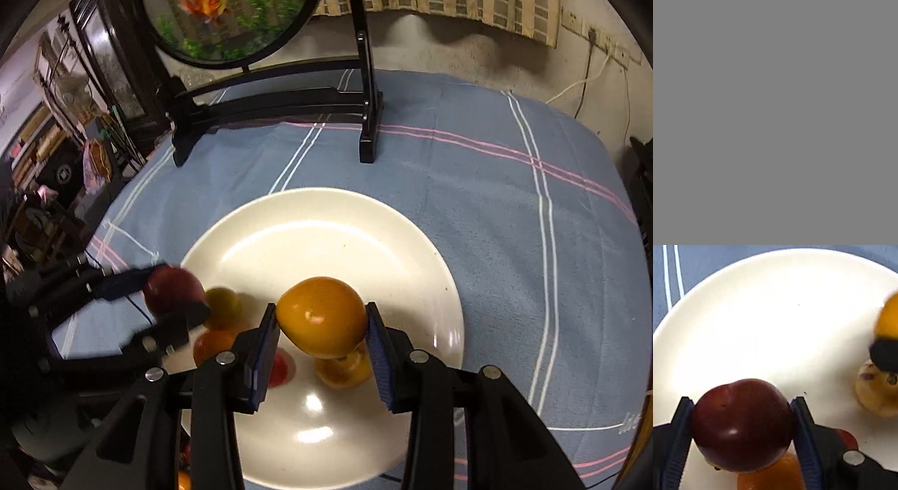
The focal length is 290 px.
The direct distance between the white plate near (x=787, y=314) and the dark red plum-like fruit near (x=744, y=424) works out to 14.5 cm.
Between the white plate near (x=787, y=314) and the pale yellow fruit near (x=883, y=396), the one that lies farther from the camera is the white plate.
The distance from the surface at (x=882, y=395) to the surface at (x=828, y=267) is 11.7 cm.
